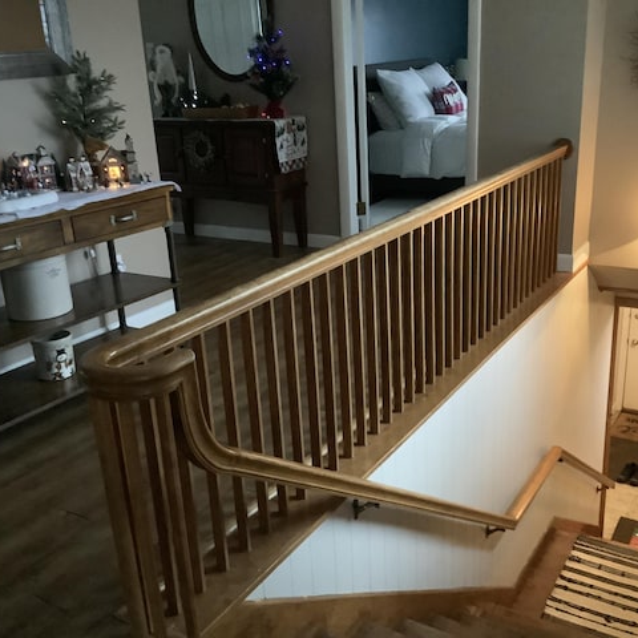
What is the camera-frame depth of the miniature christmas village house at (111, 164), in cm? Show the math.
Opposite edges: (110, 147), (115, 186)
Real span parallel to the image plane ≈ 17.7 cm
Apparent span = sqrt((115 - 110)^2 + (186 - 147)^2) = 39 px
Focal length ≈ 770 px
Depth = focal length * real span / apparent span = 770 * 17.7 / 39 = 349.5 cm
